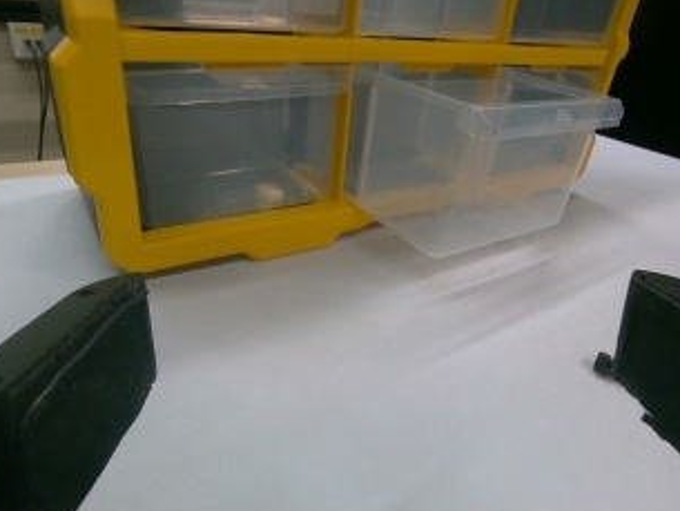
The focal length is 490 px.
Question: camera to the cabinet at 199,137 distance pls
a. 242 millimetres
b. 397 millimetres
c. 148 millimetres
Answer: a. 242 millimetres

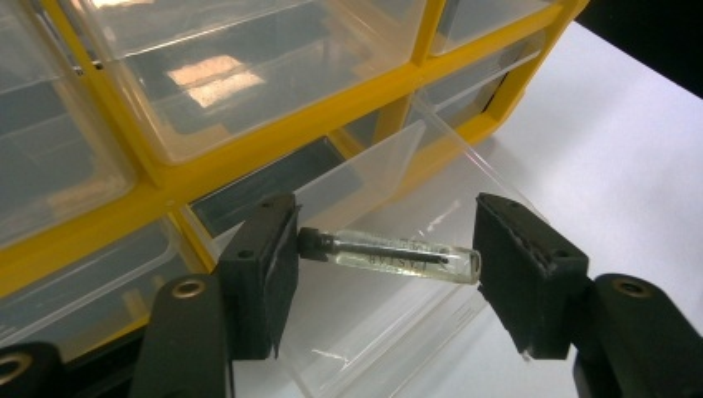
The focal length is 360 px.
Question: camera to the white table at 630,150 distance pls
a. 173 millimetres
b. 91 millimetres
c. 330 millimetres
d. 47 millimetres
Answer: c. 330 millimetres

